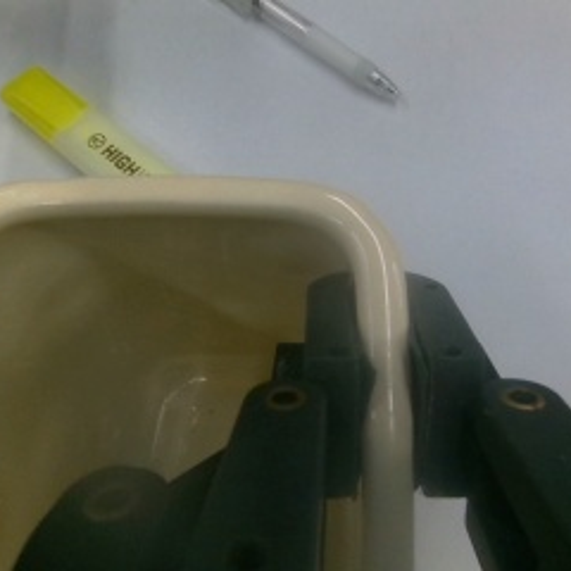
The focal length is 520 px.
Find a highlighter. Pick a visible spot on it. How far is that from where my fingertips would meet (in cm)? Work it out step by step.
Where the fingertips would meet: at (366, 315), depth ~ 11.2 cm
Highlighter: at (93, 143), depth ~ 20.9 cm
Ahead = object depth - fingertip depth = 20.9 - 11.2 = 9.7 cm
Right of the fingertips ~ -10.3 cm
Down from the fingertips ~ -6.4 cm
Straight-line distance = sqrt(ahead**2 + right**2 + down**2) = sqrt(9.7**2 + (-10.3)**2 + (-6.4)**2) = 15.5 cm
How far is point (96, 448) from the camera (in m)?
0.14
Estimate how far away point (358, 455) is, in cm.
7.2
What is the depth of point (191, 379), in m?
0.18
